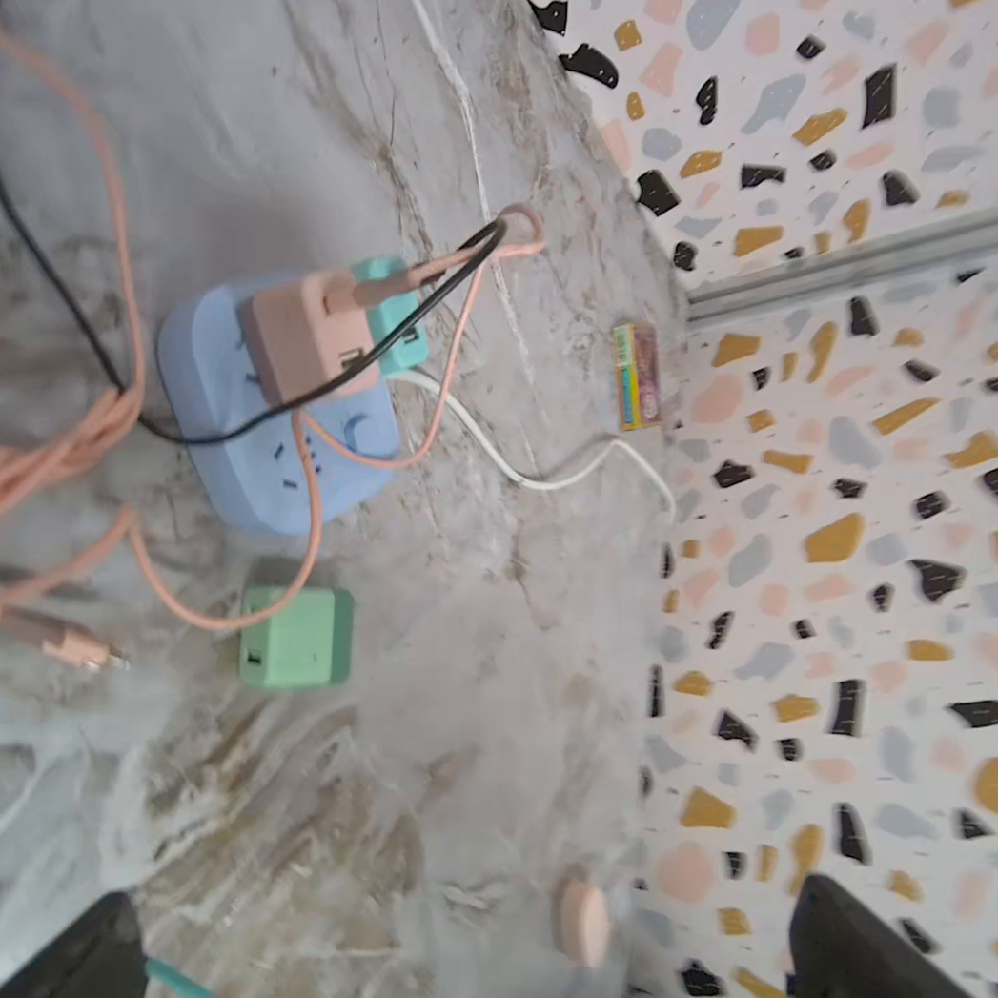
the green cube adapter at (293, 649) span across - 0.049 metres
